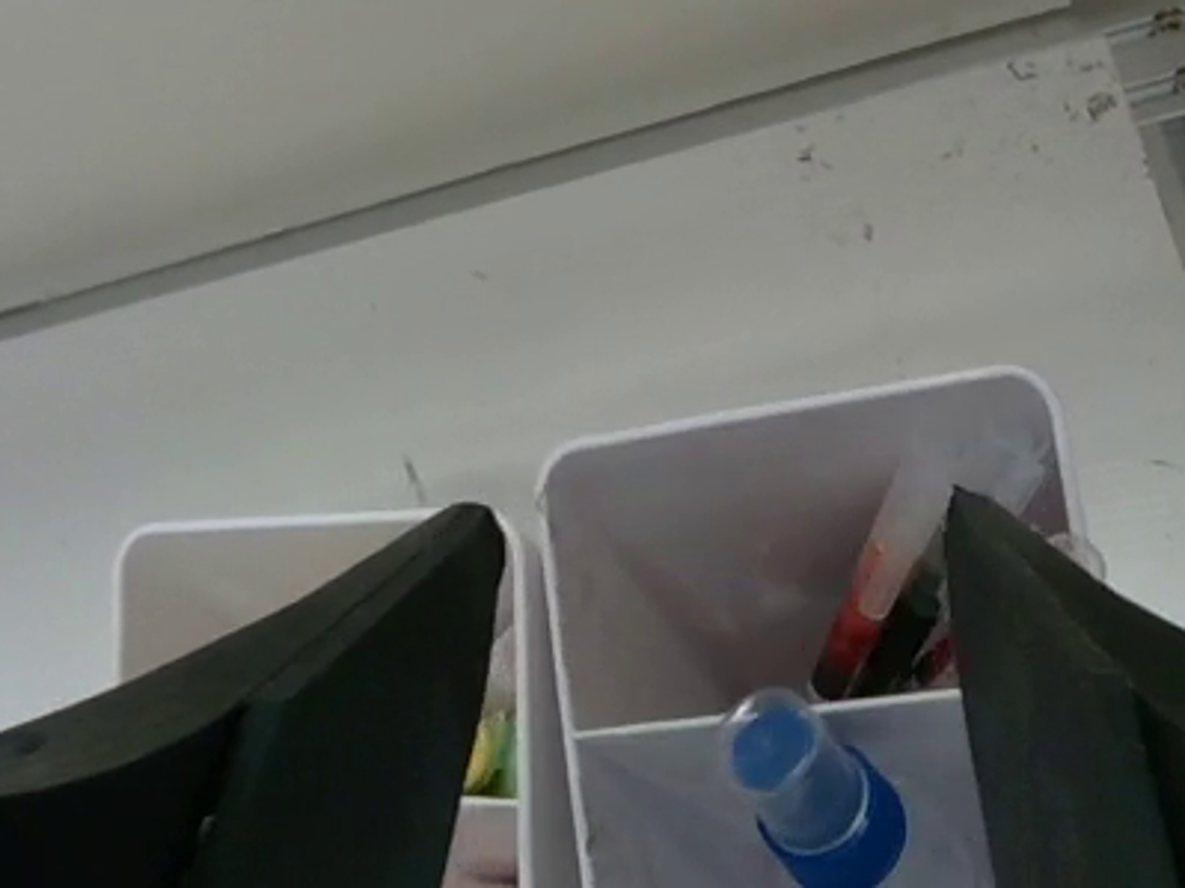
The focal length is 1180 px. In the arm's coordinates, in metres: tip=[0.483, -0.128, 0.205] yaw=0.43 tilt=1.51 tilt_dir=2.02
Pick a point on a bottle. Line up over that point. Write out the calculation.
Bottle: at (833, 856)
Where the gripper would land: (842, 698)
Error right in the picture ≈ -0.005 m
Error up in the picture ≈ -0.024 m
Picture right, in the arm's axes = (cos(yaw), sin(yaw)) = (cos(0.43), sin(0.43)) = (0.909, 0.417)
Picture up, in the arm's axes = (-sin(yaw), cos(yaw)) = (-0.417, 0.909)
Move = error right · picture right + error up · picture up = -0.005 · (0.909, 0.417) + (-0.024) · (-0.417, 0.909) = (0.005, -0.024) m
New position = tip + move = (0.483, -0.128) + (0.005, -0.024) = (0.488, -0.152) m
Length of the move = √(0.005² + (-0.024)²) = 0.025 m
Lined up already (within 0.02 m)? 0.025 ≥ 0.02, so no
